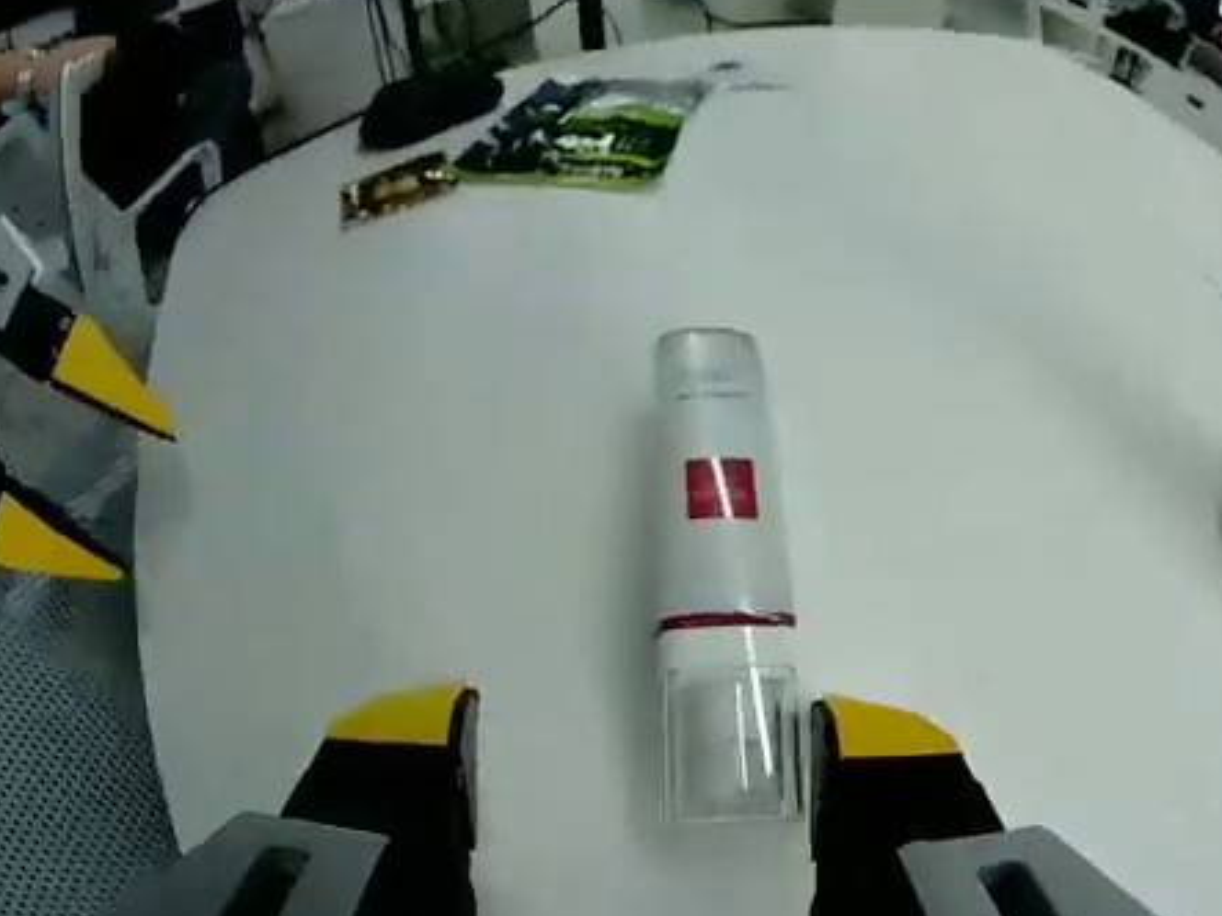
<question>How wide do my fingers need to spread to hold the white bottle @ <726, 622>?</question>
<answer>26 mm.</answer>
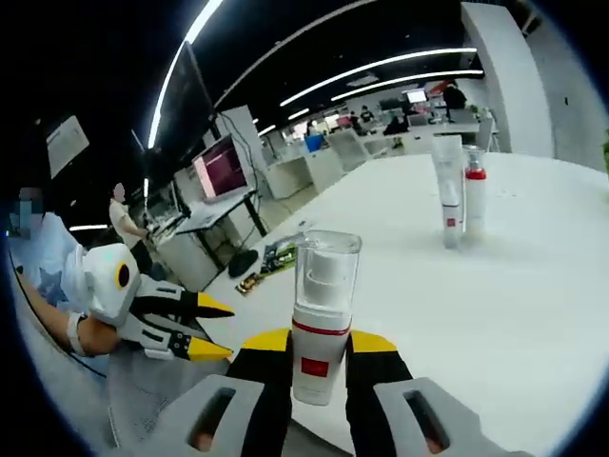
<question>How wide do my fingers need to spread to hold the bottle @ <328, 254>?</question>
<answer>26 mm.</answer>
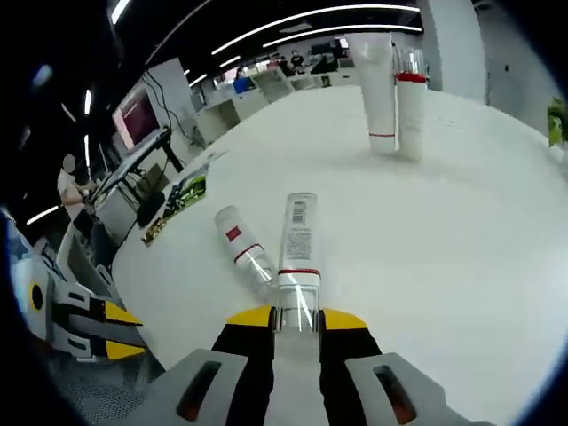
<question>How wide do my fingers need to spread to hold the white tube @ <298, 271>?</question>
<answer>24 mm.</answer>
